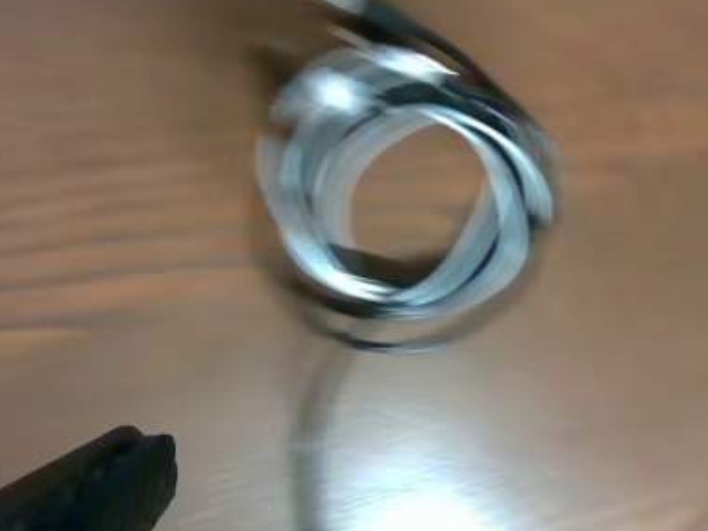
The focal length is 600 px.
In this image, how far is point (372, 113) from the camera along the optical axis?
284mm

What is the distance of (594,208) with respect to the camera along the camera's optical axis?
0.968 ft

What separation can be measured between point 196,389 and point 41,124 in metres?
0.135

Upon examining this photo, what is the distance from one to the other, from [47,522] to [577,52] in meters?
0.301

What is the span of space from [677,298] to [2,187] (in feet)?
1.069

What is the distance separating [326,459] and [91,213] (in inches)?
6.05

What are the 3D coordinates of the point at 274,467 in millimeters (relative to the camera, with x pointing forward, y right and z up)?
(289, -35, -93)

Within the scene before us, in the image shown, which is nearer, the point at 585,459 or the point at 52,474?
the point at 52,474

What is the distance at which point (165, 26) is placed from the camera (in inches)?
11.37

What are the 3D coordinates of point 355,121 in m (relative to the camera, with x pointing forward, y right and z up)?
(0.283, 0.002, 0.067)

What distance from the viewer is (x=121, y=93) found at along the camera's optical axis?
288 millimetres

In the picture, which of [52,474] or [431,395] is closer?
[52,474]

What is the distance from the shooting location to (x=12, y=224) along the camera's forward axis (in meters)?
0.286

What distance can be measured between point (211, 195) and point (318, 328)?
7.9cm

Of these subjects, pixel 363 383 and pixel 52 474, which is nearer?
pixel 52 474

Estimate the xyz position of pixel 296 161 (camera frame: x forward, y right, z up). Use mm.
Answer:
(290, -26, 49)

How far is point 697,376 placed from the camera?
29.7 centimetres

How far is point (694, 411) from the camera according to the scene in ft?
0.973

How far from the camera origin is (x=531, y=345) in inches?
11.56

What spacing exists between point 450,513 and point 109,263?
19.7cm

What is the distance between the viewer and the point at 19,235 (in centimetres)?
28.6
